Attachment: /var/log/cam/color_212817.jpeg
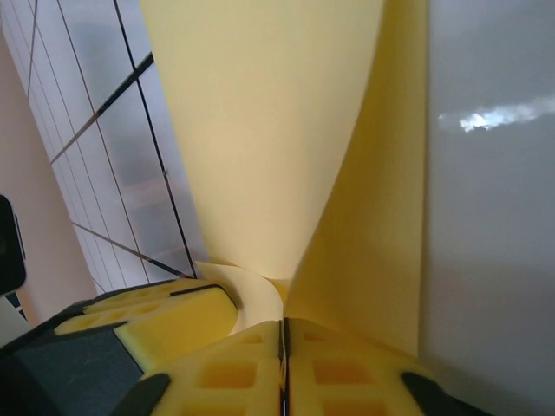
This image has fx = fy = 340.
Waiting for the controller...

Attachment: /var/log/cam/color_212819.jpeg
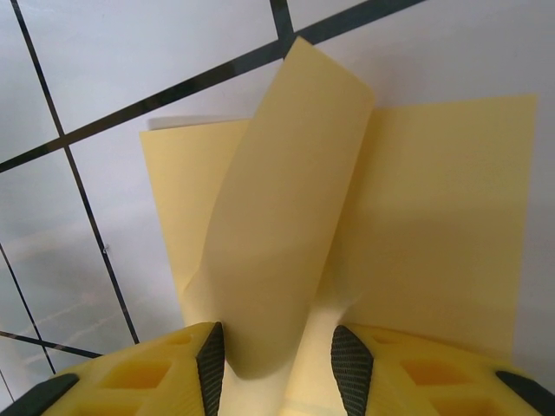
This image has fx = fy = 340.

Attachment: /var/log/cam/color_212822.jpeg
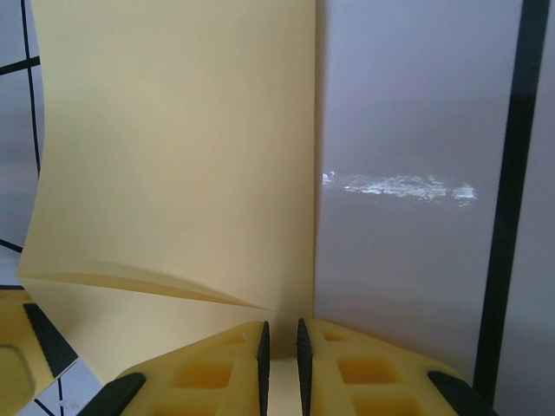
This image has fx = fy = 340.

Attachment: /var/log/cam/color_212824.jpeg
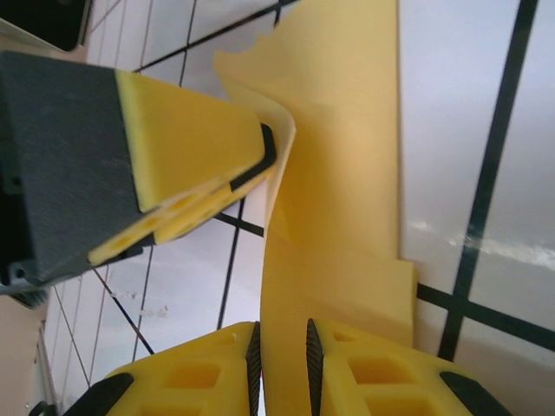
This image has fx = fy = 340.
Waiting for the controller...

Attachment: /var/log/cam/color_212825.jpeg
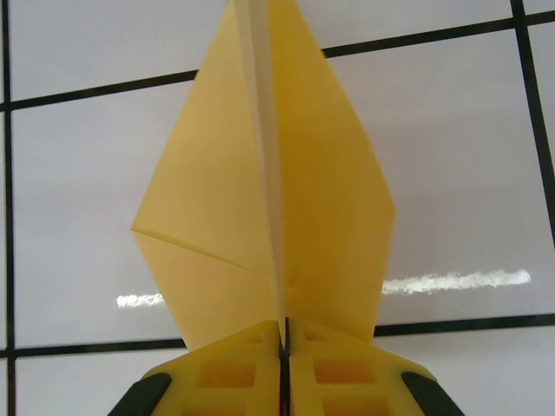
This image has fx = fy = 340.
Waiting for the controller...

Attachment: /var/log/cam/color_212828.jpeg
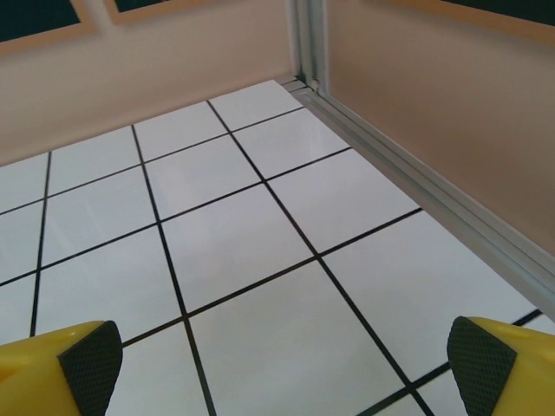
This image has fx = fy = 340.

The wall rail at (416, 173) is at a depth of 308 mm.
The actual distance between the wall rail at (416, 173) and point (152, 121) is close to 319 mm.
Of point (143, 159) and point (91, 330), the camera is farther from point (143, 159).
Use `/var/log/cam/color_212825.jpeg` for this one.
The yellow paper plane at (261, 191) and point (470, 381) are 93 mm apart.
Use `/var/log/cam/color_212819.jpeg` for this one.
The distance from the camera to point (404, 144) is 69 mm.
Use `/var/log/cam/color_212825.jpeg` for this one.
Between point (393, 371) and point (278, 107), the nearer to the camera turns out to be point (393, 371).
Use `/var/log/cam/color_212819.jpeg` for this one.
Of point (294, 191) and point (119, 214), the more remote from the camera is point (119, 214).
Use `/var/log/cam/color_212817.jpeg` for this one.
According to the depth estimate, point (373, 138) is 65 mm from the camera.
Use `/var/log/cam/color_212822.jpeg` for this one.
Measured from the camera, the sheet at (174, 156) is 116 mm away.
